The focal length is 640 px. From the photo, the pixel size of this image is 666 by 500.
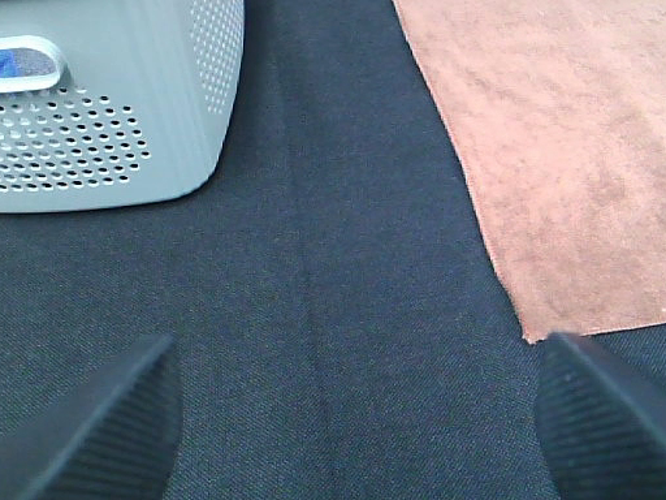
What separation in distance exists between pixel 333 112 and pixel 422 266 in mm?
164

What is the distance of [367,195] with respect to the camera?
0.463 m

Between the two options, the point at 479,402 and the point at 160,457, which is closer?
the point at 160,457

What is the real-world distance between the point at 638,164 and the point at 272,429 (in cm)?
32.5

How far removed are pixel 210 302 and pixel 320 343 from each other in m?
0.077

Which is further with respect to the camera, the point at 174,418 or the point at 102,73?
the point at 102,73

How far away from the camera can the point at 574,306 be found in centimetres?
40.2

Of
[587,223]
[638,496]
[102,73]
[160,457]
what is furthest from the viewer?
[587,223]

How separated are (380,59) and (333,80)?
0.049m

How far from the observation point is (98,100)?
0.379 metres

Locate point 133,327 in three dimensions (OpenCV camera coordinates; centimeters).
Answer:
(-12.3, 4.7, 40.8)

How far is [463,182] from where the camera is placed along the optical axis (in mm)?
466

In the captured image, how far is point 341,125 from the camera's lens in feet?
1.665

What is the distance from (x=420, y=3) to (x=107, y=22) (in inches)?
13.98

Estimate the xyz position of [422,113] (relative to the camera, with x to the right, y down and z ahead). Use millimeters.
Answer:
(72, -110, 512)

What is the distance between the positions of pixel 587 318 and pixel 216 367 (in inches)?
8.98

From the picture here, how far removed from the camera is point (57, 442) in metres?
0.084

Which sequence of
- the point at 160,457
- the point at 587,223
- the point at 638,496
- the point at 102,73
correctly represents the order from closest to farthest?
1. the point at 638,496
2. the point at 160,457
3. the point at 102,73
4. the point at 587,223

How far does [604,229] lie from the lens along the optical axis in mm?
437

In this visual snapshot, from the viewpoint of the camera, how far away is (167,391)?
11.4 centimetres

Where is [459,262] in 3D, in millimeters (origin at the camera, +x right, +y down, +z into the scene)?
(85, 8, 426)

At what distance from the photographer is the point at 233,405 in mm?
374

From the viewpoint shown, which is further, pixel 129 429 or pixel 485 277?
pixel 485 277
